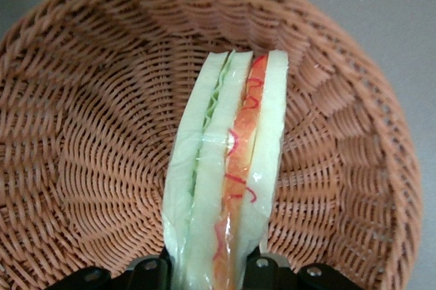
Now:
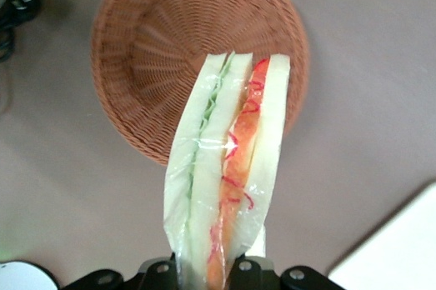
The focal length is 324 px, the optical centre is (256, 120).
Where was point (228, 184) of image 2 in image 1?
moved
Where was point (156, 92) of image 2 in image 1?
[91, 210]
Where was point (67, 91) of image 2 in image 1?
out of view
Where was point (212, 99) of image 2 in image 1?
moved
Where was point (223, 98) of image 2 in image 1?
moved
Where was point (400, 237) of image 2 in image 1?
out of view
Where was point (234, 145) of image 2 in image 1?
moved
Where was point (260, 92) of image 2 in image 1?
moved
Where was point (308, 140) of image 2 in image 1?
out of view
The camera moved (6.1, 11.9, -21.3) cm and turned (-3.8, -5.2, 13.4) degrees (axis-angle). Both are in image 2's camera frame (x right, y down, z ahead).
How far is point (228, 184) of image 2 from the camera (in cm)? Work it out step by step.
Same point in image 1: it moved, so can't triangulate
Estimated depth ~ 13.8 cm
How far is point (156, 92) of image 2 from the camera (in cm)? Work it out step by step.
Same point in image 1: (91, 210)
Lens distortion: small
Corrected for the turn = (91, 210) rotated by (3.8, 5.2, -13.4) degrees = (150, 215)
Disparity in y = 215 - 92 = 123 px
Pixels from centre = 215 - 120 = 95 px
Depth = (focal length * move down - pixels from centre * move ahead) / disparity = (324 * 11.9 - 95 * (-21.3)) / 123 = (3855.6 - (-2023.5)) / 123 = 5879.1 / 123 = 47.8 cm
